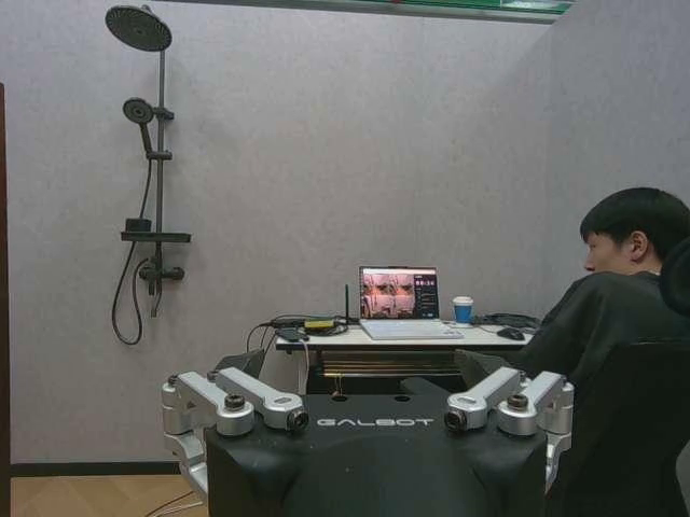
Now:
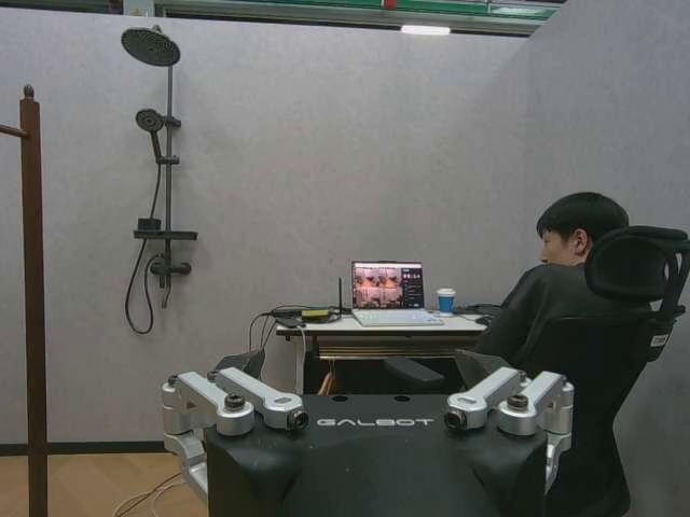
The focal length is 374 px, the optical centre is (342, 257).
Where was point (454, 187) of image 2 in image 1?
[470, 187]
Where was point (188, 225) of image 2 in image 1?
[180, 227]
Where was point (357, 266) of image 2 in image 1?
[365, 272]
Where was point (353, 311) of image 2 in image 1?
[361, 322]
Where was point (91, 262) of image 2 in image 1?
[75, 266]
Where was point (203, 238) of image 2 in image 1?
[197, 241]
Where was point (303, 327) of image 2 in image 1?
[306, 341]
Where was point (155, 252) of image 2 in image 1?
[145, 256]
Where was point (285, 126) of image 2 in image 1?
[287, 119]
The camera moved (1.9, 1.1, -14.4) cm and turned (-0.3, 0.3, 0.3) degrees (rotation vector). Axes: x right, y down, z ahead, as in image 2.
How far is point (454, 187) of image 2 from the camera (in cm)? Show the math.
In image 1: (470, 187)
Lens distortion: small
Without the rotation = (470, 187) rotated by (0.3, -0.3, -0.3) degrees = (468, 184)
Disparity in x = 468 − 454 = 14 px
Pixels from centre = 468 − 342 = 126 px
Depth = (focal length × move right − pixels from centre × move ahead) ÷ disparity = (374 × 1.9 − 126 × (-14.4)) ÷ 14 = (710.6 − (-1814.4)) ÷ 14 = 2525 ÷ 14 = 180.4 cm
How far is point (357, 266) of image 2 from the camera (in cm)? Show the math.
In image 1: (365, 272)
Lens distortion: small
Without the rotation = (365, 272) rotated by (0.3, -0.3, -0.3) degrees = (363, 270)
Disparity in x = 363 − 357 = 6 px, too small to triangulate
Depth ≈ 160.8 cm
